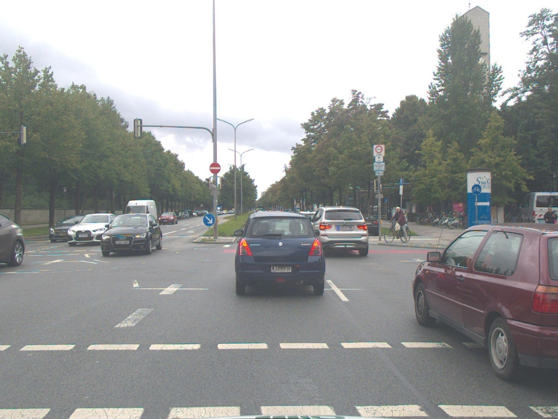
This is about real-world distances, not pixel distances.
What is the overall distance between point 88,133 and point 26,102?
988 centimetres

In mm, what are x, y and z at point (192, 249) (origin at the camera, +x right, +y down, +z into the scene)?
(-3407, 1489, 22104)

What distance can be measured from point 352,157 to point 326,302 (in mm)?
34178

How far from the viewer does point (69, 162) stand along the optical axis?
134 ft

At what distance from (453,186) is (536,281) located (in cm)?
4118

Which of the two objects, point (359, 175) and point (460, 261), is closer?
point (460, 261)

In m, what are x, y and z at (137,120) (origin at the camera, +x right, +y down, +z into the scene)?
(-7.49, -4.47, 29.74)

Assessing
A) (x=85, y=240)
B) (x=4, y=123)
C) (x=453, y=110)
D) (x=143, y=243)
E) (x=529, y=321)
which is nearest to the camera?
(x=529, y=321)

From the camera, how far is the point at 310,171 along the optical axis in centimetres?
6338

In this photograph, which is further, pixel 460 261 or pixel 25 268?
pixel 25 268

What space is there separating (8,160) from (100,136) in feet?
33.6

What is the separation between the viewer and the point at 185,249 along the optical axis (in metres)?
22.1

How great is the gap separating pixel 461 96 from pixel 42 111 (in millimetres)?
41417

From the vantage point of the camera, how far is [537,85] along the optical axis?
62.7 m

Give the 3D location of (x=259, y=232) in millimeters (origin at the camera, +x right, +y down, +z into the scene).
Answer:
(-366, 421, 10905)

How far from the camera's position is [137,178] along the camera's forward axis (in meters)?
65.3

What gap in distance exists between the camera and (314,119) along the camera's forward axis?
6569 centimetres

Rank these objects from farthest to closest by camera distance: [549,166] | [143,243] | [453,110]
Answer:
[453,110] → [549,166] → [143,243]

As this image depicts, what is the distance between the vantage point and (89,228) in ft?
87.7

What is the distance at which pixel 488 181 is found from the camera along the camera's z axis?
34503 mm

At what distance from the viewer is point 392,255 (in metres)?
19.5

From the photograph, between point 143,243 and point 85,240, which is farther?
point 85,240

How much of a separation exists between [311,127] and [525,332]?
62372 mm
